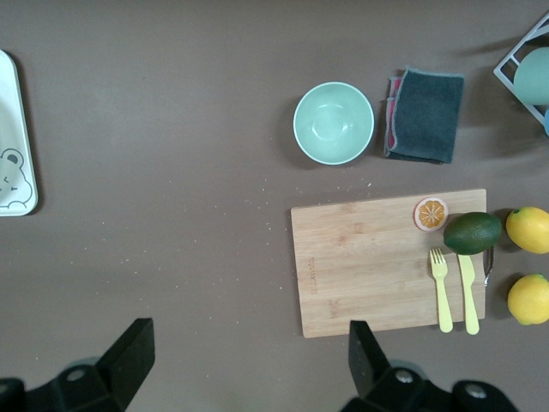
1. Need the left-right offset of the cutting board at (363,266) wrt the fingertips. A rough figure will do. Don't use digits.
Sixteen centimetres to the right
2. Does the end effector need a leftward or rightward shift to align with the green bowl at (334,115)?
Right
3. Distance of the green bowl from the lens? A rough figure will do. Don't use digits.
Fifty-two centimetres
